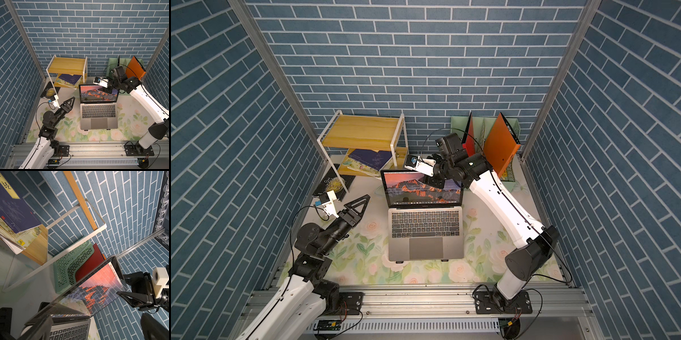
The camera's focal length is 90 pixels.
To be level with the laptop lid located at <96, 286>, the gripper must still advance 123 millimeters.
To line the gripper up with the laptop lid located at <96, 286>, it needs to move 1 millimeter to the left.
